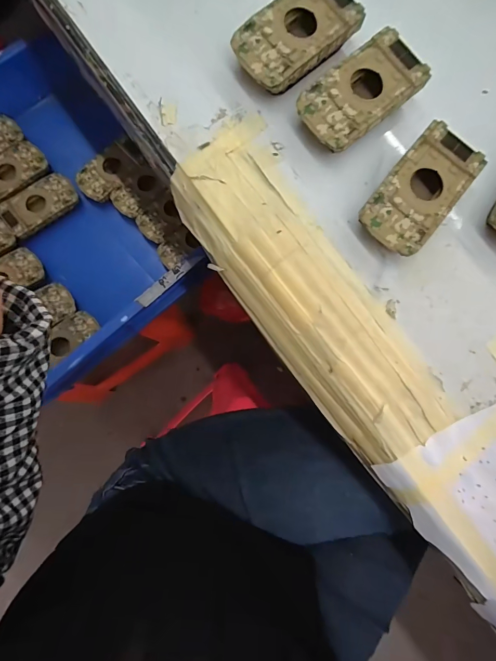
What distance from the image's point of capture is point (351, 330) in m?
0.238

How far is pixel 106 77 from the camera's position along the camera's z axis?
0.845 ft

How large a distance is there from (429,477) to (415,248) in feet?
0.531

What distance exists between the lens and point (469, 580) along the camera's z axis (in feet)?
0.784

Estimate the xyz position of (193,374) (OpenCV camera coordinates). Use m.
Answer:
(-0.164, 0.134, 1.012)

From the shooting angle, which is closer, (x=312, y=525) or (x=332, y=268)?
(x=332, y=268)

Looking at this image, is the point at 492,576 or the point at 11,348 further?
the point at 492,576

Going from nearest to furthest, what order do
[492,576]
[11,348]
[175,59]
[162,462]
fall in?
[11,348], [492,576], [175,59], [162,462]

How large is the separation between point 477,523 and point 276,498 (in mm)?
166

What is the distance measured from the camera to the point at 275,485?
0.333 m

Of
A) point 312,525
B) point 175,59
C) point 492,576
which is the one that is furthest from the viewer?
point 312,525

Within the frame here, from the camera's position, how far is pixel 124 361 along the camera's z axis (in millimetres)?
843

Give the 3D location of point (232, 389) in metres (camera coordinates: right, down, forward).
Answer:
(-0.032, 0.120, 0.682)

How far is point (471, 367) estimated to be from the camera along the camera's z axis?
251 mm

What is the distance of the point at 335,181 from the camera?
0.260m

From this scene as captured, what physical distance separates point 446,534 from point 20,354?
30.8cm

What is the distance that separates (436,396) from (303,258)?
140mm

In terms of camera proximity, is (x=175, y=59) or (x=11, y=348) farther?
(x=175, y=59)

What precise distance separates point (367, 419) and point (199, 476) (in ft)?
0.666

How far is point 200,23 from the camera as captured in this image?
26.3 cm

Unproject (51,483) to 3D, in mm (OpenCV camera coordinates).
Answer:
(-515, 400, 875)

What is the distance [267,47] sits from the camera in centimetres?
24.1

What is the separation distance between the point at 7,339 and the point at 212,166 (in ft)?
0.587
